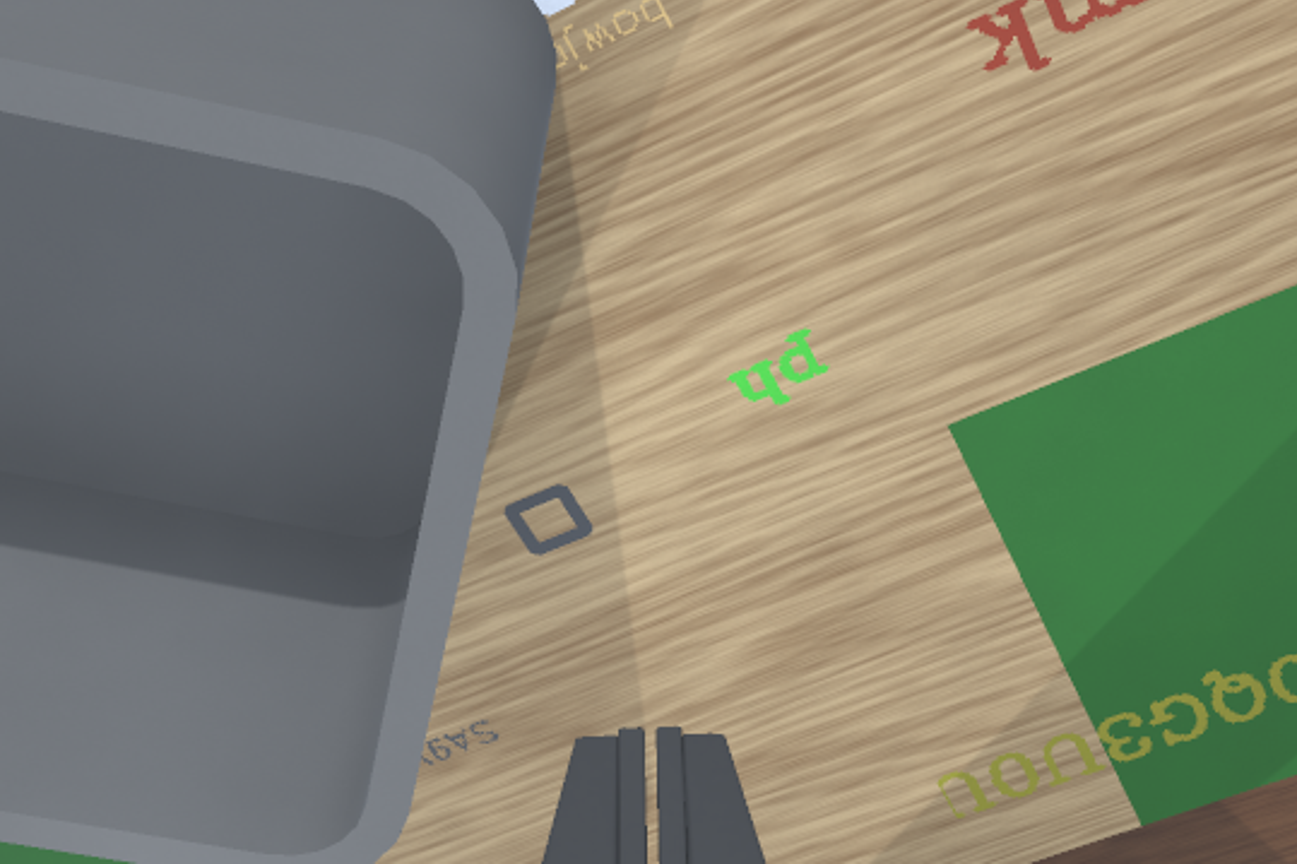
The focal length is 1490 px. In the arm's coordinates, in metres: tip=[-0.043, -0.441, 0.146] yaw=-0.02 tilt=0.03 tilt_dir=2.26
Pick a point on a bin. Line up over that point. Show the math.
Bin: pixel (54, 342)
Spot straight below the gripper: (653, 55)
Error right in the picture ≈ -0.116 m
Error up in the picture ≈ -0.054 m
Picture right, in the arm's axes = (cos(yaw), sin(yaw)) = (cos(-0.02), sin(-0.02)) = (1.000, -0.020)
Picture up, in the arm's axes = (-sin(yaw), cos(yaw)) = (0.020, 1.000)
Move = error right * picture right + error up * picture up = -0.116 * (1.000, -0.020) + (-0.054) * (0.020, 1.000) = (-0.117, -0.052) m
Goal = tip + move = (-0.043, -0.441) + (-0.117, -0.052) = (-0.160, -0.493) m
Length of the move = sqrt((-0.117)^2 + (-0.052)^2) = 0.128 m
Lined up to begin with (within 0.02 m)? 0.128 >= 0.02, so no
